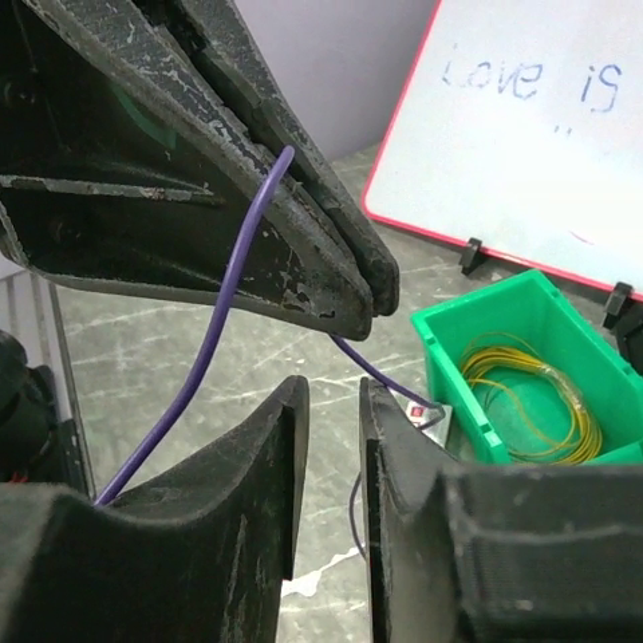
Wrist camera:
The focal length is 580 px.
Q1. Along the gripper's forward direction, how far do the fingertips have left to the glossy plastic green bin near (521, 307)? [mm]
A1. ~250 mm

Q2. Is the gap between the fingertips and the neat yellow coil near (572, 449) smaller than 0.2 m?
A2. No

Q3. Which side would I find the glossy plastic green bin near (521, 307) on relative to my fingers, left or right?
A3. Right

